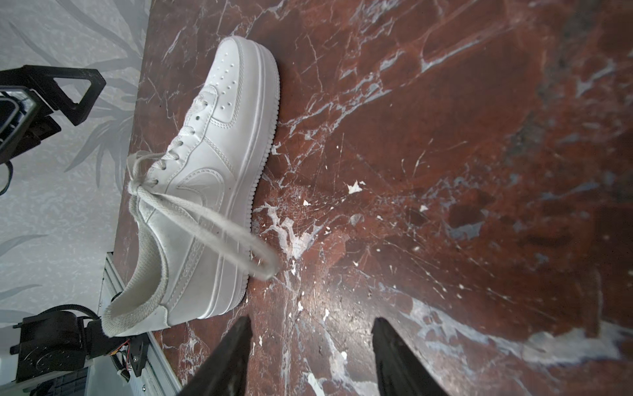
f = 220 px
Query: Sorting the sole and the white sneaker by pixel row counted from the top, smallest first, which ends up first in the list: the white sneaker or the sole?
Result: the white sneaker
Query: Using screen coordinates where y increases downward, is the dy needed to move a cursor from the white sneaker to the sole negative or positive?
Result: positive
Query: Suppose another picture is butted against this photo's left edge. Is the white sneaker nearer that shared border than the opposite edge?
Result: yes
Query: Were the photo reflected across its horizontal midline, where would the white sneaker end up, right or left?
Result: left
